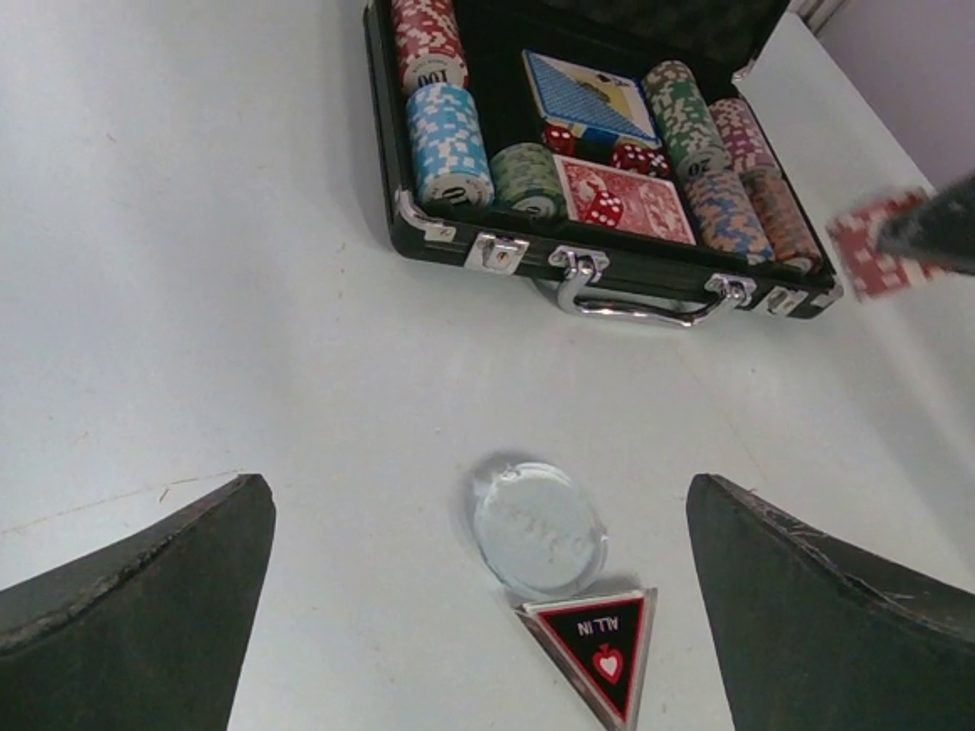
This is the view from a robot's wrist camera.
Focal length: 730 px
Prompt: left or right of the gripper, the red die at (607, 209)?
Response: Right

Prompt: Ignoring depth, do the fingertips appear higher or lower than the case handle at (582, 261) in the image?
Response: Lower

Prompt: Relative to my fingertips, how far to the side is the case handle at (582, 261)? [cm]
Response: Right: 5.4 centimetres

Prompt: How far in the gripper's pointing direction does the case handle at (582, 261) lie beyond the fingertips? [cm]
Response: Approximately 21.6 centimetres

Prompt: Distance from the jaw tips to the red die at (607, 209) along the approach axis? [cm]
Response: Approximately 25.4 centimetres

